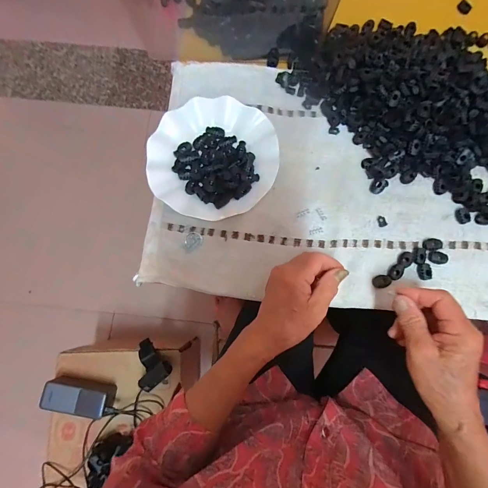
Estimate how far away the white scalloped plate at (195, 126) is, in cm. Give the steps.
Edge pixels: (145, 156), (279, 156)
Physical span ≈ 19.2 cm
Span in pixels = 279 − 145 = 134 px
Focal length ≈ 290 px
Depth = focal length × physical span ÷ span in pixels = 290 × 19.2 ÷ 134 = 41.6 cm
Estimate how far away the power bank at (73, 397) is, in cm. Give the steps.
Edge pixels: (43, 389), (114, 402)
Physical span ≈ 15.0 cm
Span in pixels = √((114 − 43)² + (402 − 389)²) = 72 px
Depth = focal length × physical span ÷ span in pixels = 290 × 15.0 ÷ 72 = 60.4 cm
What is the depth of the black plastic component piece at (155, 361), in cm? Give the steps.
Edge pixels: (147, 338), (147, 392)
Physical span ≈ 11.5 cm
Span in pixels = 392 − 338 = 54 px
Depth = focal length × physical span ÷ span in pixels = 290 × 11.5 ÷ 54 = 61.8 cm
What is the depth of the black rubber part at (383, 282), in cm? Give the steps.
Edge pixels: (371, 281), (392, 281)
Physical span ≈ 2.8 cm
Span in pixels = 392 − 371 = 21 px
Depth = focal length × physical span ÷ span in pixels = 290 × 2.8 ÷ 21 = 38.7 cm
